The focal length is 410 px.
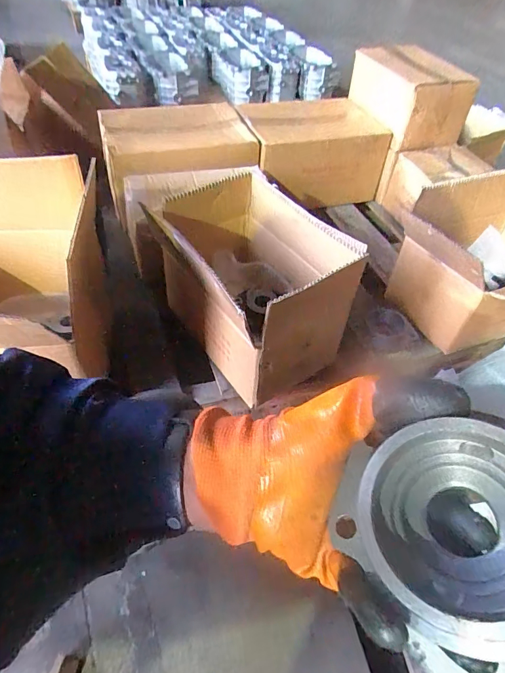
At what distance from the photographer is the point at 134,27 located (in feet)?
5.85

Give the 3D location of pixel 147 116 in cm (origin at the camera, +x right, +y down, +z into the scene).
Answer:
(-26.5, -55.8, 103.5)

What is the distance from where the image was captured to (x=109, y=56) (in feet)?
5.05

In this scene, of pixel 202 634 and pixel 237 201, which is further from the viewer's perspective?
pixel 237 201

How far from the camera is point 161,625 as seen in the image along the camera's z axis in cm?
63.4

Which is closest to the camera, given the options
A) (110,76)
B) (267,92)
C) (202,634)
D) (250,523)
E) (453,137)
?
(250,523)

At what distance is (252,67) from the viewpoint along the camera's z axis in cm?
149.5

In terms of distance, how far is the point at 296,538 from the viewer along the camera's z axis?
0.706 ft

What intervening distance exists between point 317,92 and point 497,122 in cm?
66.1

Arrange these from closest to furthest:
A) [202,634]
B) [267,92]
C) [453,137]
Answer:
[202,634] < [453,137] < [267,92]

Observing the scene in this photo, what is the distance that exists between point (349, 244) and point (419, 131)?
2.112 feet

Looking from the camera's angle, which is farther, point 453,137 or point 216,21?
point 216,21

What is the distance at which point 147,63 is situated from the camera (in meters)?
1.49

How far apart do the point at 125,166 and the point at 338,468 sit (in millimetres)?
975

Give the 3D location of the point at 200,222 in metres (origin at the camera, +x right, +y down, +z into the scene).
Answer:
(-0.105, -0.230, 0.821)

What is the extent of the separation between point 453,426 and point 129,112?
1.12 metres

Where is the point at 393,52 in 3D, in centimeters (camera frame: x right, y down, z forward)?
(34.3, -68.8, 99.1)

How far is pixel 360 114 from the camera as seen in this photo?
1.11 m

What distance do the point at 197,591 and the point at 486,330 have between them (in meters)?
0.73

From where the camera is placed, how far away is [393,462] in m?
0.21

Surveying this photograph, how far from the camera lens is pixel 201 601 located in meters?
0.65

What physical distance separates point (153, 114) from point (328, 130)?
0.47 m

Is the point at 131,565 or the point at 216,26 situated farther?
the point at 216,26
